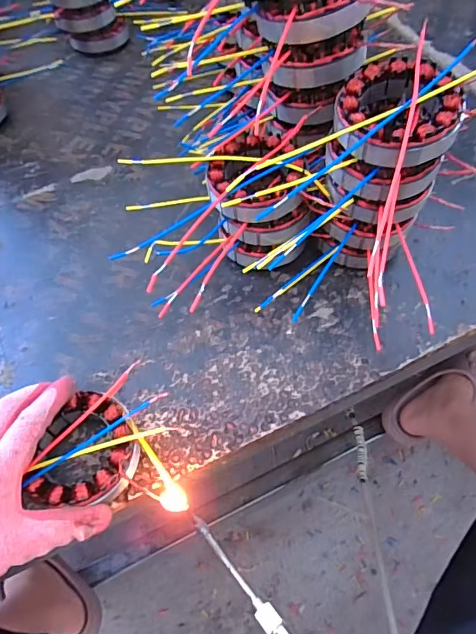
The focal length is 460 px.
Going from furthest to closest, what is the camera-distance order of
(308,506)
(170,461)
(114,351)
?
(308,506)
(114,351)
(170,461)

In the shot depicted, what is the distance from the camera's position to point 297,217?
0.40m

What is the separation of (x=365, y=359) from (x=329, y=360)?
0.103ft

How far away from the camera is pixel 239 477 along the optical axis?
854 mm

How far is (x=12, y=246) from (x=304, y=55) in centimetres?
33.4

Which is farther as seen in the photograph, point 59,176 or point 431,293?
point 59,176

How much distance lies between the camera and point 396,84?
343 mm

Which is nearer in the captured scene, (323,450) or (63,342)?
(63,342)

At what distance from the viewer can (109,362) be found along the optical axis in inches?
15.87

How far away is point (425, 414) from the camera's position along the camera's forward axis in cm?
69.0

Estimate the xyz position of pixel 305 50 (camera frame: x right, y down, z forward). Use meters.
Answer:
(0.053, -0.210, 0.359)

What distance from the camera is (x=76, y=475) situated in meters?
0.35

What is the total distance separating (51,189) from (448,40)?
1.906ft

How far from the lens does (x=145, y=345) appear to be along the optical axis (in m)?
0.41

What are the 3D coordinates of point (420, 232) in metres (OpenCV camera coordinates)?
(0.186, -0.087, 0.467)

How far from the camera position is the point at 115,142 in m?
0.56

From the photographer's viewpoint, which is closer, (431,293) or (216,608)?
(431,293)

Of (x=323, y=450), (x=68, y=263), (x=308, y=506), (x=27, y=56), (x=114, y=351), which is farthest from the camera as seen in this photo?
(x=308, y=506)

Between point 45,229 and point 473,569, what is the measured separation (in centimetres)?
58.9

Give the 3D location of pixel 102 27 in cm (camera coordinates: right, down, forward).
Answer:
(-18.8, -40.2, 63.4)

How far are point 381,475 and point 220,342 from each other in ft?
1.99

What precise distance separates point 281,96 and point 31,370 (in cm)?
32.3

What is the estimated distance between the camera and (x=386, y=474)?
863 mm
